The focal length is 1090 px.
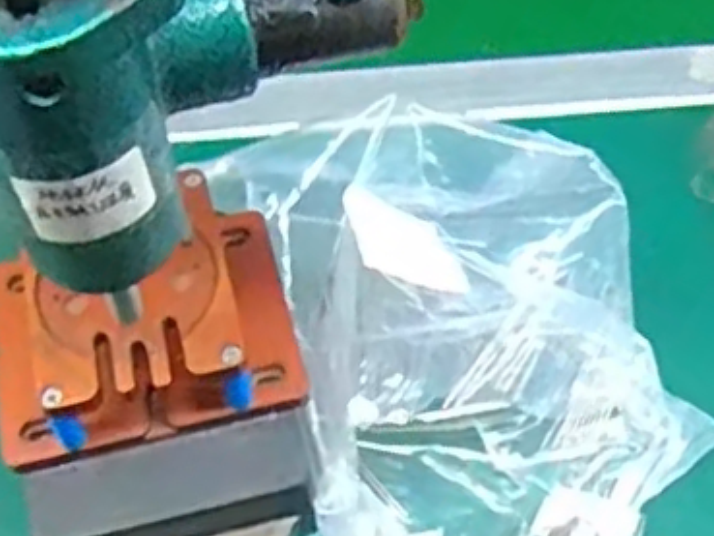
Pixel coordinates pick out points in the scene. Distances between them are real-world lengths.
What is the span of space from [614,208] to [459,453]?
0.138 meters

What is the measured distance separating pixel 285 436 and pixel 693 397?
0.186 metres

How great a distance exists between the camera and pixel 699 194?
534 mm

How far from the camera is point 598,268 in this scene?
0.499 m

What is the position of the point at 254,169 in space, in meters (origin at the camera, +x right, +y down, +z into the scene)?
(-0.047, -0.045, 0.499)

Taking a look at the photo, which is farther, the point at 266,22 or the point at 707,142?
the point at 707,142

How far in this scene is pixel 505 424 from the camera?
466 millimetres

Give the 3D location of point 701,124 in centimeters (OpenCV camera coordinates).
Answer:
(17.8, -7.4, 56.5)

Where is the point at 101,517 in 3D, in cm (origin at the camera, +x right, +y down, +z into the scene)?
(-9.1, 8.9, 39.0)

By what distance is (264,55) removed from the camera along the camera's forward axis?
28.8 centimetres

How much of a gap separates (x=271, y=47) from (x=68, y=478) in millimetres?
189

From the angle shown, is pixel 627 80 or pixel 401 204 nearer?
pixel 401 204

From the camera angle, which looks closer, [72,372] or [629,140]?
[72,372]

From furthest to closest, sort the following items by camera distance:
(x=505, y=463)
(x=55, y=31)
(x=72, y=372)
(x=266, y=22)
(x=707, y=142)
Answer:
(x=707, y=142), (x=505, y=463), (x=72, y=372), (x=266, y=22), (x=55, y=31)

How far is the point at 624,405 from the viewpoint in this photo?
468 mm

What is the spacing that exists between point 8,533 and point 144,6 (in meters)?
0.287

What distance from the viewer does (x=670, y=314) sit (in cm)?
49.8

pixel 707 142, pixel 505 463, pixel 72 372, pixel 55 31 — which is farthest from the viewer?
pixel 707 142

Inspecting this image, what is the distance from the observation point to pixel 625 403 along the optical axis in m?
0.469

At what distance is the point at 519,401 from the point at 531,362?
0.069 feet

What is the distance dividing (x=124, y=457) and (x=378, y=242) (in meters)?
0.127

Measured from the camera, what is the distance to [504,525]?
448 millimetres

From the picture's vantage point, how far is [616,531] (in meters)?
0.430
